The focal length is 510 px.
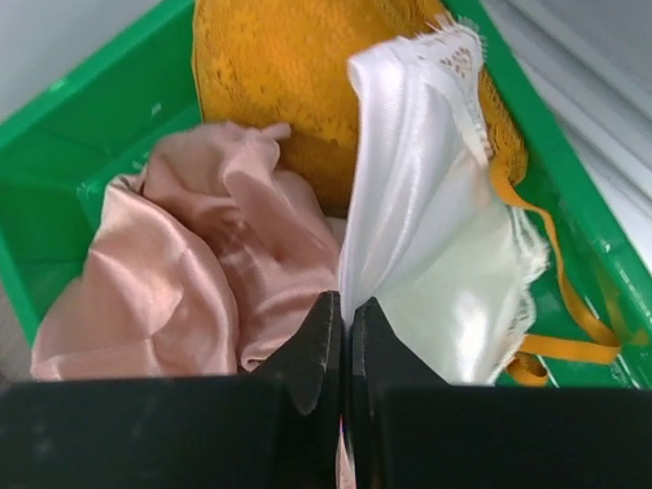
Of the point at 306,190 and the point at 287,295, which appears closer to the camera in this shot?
the point at 306,190

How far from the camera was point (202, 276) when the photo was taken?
0.750 feet

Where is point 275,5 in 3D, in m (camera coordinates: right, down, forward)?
(-0.018, -0.088, 0.187)

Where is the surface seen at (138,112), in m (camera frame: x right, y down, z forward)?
(-0.099, -0.070, 0.273)

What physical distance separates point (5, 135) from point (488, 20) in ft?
0.740

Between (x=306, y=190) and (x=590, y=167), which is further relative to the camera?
(x=590, y=167)

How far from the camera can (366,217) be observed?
14.6cm

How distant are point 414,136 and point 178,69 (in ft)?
0.522

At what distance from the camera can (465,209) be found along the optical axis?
178 mm

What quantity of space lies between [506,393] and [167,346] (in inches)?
9.24

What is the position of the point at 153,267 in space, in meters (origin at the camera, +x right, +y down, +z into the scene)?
(-0.085, 0.012, 0.258)

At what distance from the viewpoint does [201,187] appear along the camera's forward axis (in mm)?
235

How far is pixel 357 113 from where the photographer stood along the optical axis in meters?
0.192

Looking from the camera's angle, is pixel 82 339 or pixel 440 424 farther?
pixel 82 339

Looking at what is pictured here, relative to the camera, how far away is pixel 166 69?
0.844 feet

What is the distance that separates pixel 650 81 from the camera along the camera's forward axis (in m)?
0.236

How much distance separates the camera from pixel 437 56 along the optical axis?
0.158 meters

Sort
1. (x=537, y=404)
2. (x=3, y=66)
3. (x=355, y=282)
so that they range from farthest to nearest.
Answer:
(x=3, y=66) > (x=355, y=282) > (x=537, y=404)

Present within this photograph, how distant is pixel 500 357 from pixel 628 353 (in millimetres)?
61

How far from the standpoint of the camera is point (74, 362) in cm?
23.1

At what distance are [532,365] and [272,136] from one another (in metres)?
0.151

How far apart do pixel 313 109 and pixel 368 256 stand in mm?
74

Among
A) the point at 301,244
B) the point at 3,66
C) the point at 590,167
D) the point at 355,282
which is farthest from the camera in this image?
the point at 3,66
